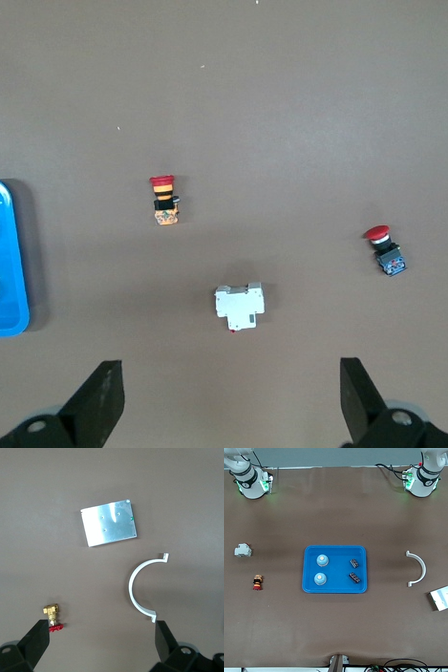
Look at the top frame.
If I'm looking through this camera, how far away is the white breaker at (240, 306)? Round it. 24 inches
